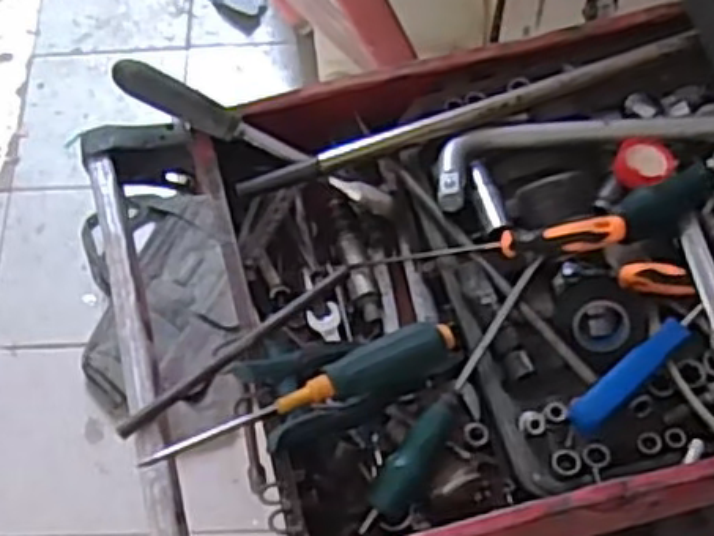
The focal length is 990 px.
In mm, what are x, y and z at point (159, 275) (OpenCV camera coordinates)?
(-324, 12, 1611)

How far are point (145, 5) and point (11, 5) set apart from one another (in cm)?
26.5

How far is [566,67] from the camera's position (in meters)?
0.807

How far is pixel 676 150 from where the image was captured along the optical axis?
78.2 centimetres

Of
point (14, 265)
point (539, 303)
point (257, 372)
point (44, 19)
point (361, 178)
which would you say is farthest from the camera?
point (44, 19)

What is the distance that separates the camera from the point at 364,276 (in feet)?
2.541

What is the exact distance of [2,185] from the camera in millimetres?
1728

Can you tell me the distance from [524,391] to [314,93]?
0.944 feet

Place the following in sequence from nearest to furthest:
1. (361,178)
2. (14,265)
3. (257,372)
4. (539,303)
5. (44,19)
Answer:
1. (257,372)
2. (539,303)
3. (361,178)
4. (14,265)
5. (44,19)

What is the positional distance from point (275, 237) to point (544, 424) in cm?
26.6

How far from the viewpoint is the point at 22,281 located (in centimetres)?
162.6

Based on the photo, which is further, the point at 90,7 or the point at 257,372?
the point at 90,7

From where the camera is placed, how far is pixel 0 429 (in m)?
1.537

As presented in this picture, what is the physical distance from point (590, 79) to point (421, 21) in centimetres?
86.0

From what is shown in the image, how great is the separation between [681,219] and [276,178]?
1.005ft

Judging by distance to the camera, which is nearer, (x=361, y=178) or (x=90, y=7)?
(x=361, y=178)

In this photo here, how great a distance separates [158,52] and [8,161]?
348 millimetres

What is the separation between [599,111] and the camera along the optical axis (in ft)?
2.689

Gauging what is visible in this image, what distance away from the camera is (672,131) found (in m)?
0.772

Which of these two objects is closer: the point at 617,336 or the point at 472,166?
the point at 617,336

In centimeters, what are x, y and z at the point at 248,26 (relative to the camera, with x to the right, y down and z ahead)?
(-20.9, -46.5, 188.9)

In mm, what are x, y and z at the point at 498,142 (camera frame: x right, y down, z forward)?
(111, -98, 778)

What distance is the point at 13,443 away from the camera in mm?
1524
